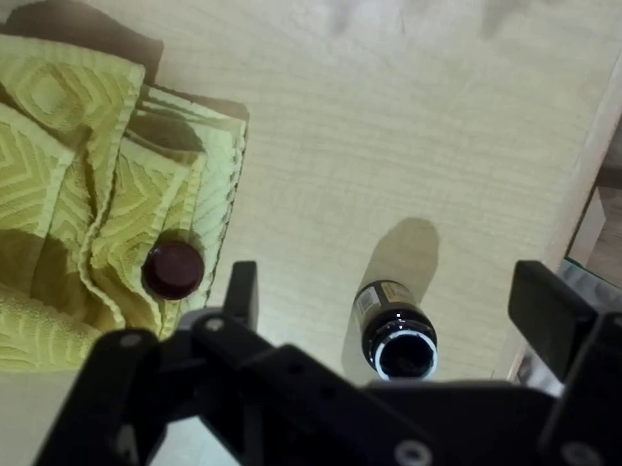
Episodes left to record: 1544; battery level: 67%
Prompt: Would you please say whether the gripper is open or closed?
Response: It is open.

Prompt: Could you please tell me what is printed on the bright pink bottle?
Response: The bottle is dark, not pink.

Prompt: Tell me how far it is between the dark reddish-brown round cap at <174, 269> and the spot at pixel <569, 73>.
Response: Roughly 11.9 inches.

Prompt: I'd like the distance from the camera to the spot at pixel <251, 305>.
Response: Roughly 5.1 inches.

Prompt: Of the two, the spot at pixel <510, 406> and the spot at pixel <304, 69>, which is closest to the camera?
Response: The spot at pixel <510, 406>.

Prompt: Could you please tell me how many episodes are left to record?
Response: There are 1544 episodes left to record.

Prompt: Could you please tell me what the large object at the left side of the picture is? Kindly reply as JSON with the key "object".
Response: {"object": "towel"}

